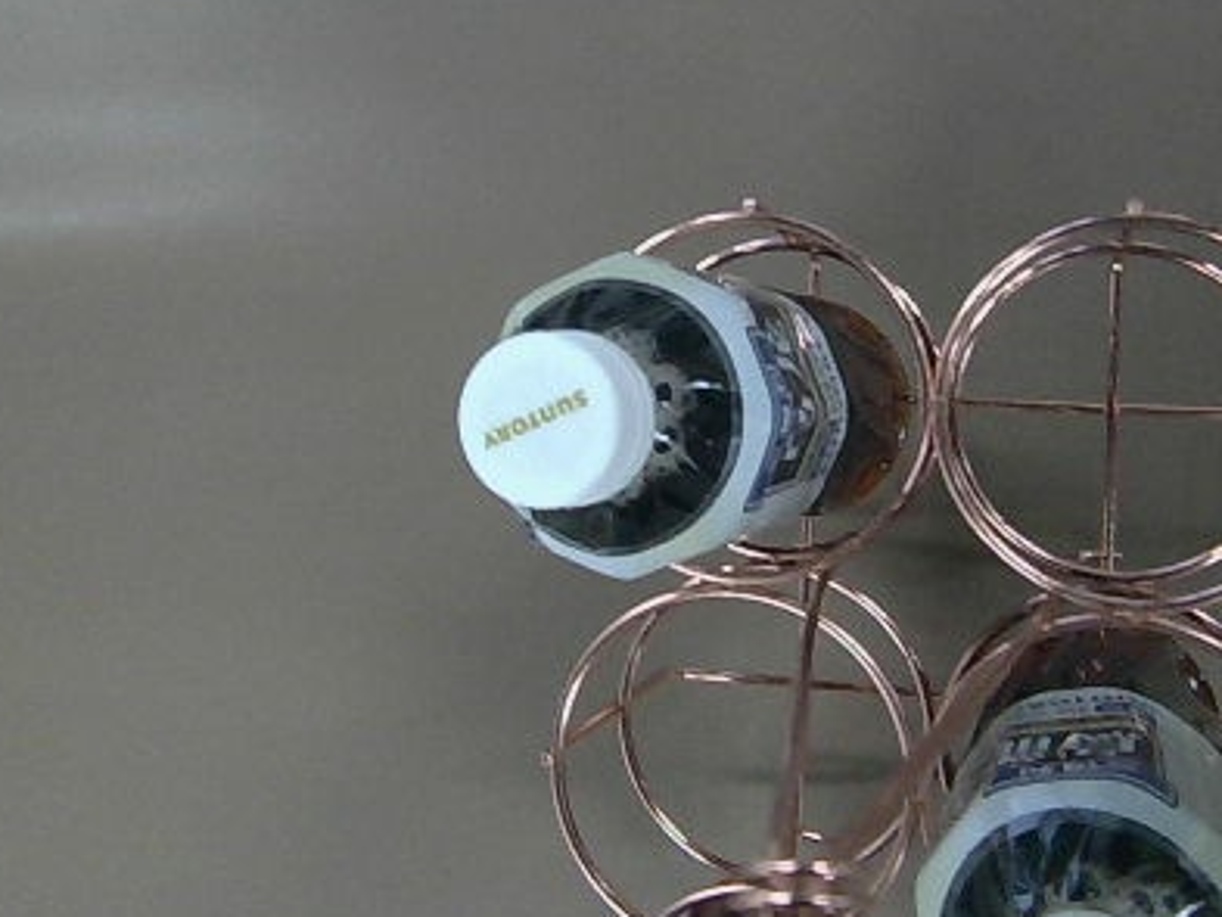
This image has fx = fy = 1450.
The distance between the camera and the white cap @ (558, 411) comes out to 0.302 m.
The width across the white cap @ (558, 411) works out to 0.042 m.
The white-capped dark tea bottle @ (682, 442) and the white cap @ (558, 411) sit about 0.036 m from each other.
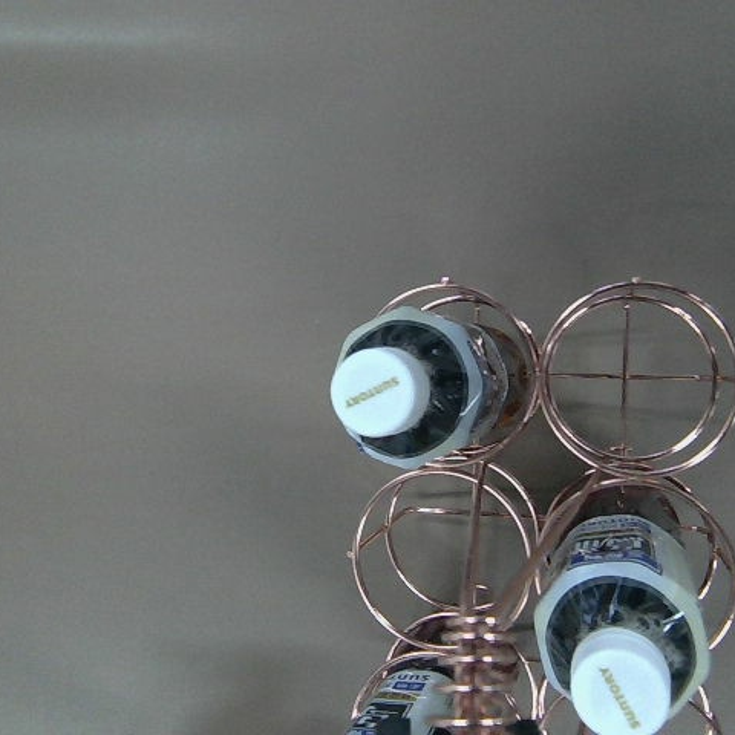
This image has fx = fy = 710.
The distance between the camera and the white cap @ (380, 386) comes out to 0.261 m.
